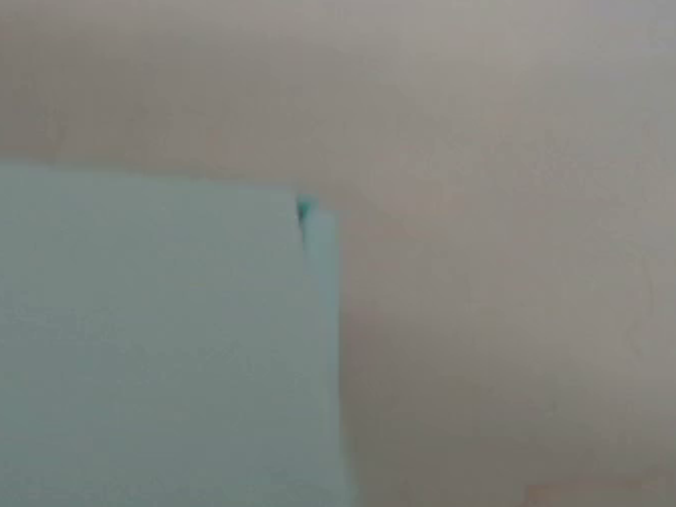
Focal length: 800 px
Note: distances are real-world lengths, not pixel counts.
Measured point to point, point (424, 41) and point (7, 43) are 0.105m apart.
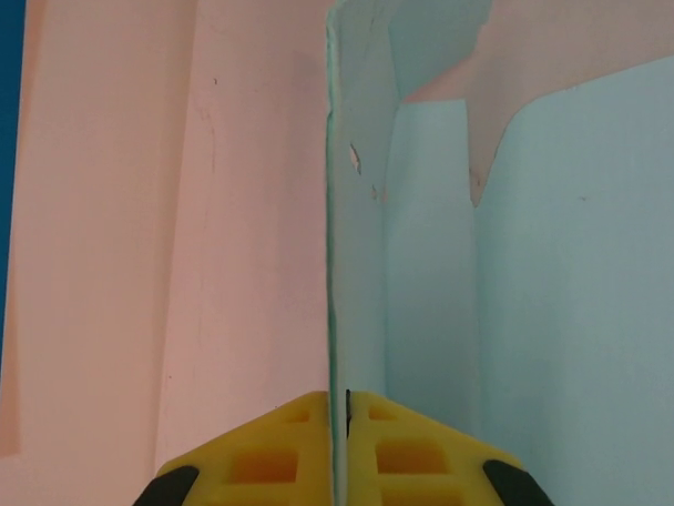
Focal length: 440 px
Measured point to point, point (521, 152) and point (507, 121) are 0.015m apart.
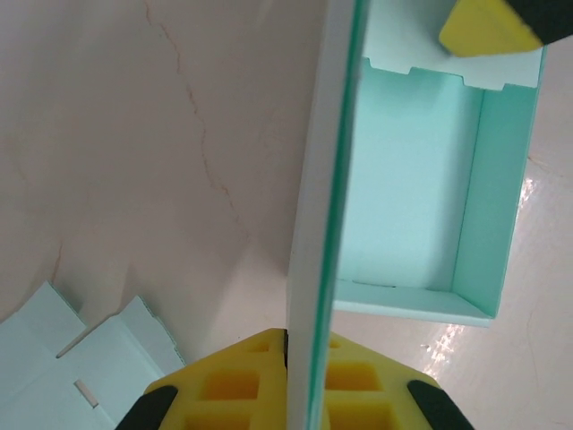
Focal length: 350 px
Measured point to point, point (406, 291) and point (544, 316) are 0.096m apart.
